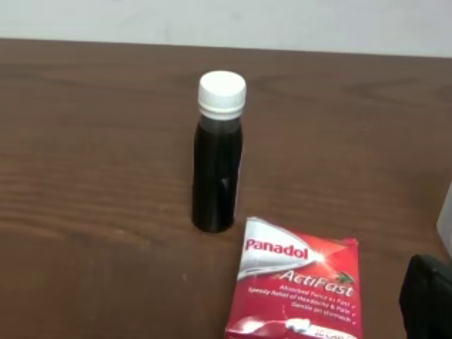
If a robot sorting these two by position mixed up its rule and ordered them right-to-left instead of left-to-right, which comes first, the white cap located at x=223, y=87 or the red Panadol packet located at x=293, y=329?
=> the red Panadol packet
Suppose the red Panadol packet located at x=293, y=329 got nudged directly away from the white cap located at x=223, y=87. Would it move to the left or right in the image?
=> right
